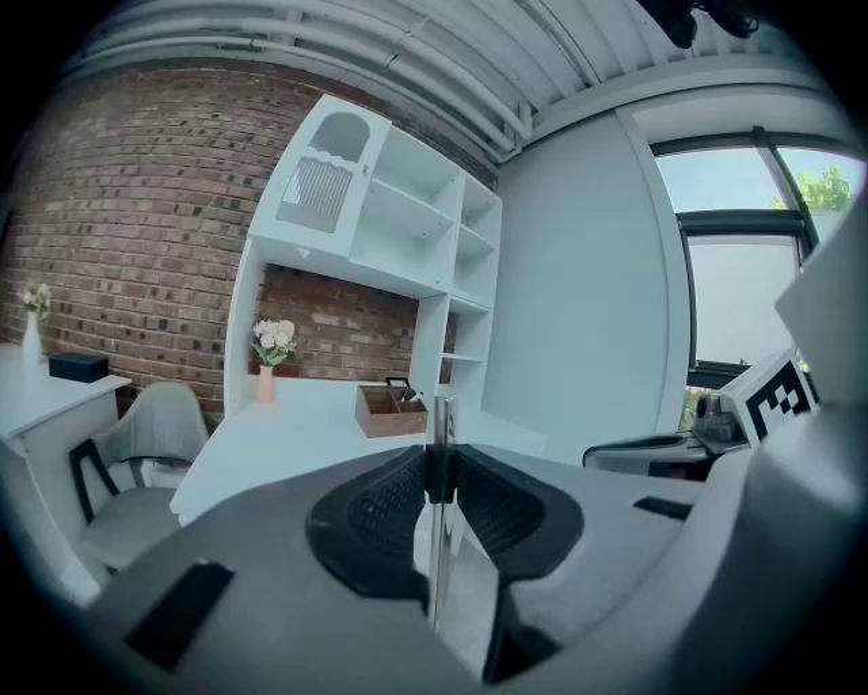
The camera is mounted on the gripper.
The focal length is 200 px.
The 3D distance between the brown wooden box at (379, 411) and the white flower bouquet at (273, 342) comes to 40.2 centimeters.
